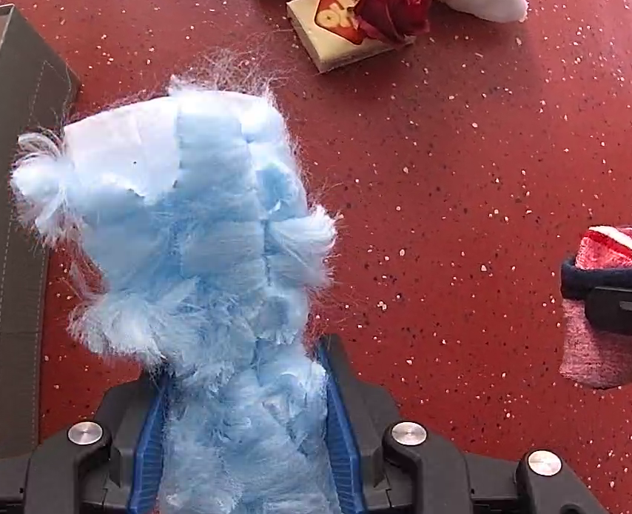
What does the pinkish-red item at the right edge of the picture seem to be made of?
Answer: Knitted or woven fabric
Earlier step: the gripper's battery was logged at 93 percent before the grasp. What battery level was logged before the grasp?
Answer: 93 percent
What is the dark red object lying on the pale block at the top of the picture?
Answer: A rose
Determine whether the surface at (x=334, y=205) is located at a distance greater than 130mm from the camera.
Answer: yes
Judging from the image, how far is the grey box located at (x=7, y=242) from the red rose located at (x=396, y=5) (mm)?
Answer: roughly 257mm
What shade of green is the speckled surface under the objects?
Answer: It's red, not green
